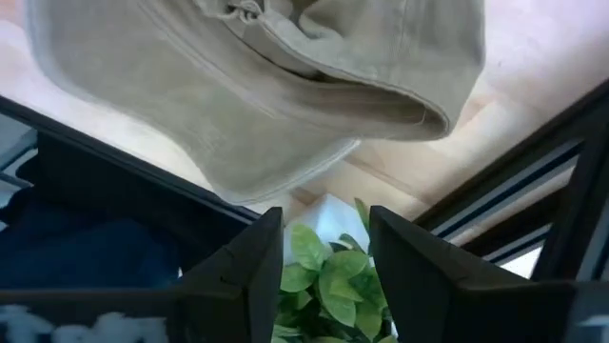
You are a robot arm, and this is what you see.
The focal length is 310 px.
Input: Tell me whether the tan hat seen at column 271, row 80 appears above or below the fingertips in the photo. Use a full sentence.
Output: The tan hat seen at column 271, row 80 appears above the fingertips in the photo.
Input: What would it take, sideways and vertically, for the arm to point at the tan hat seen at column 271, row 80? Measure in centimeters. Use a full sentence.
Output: To aim the arm at the tan hat seen at column 271, row 80, jog it 2.9cm to the left and 4.1cm up.
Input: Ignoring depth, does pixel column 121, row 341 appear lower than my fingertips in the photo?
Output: Yes.
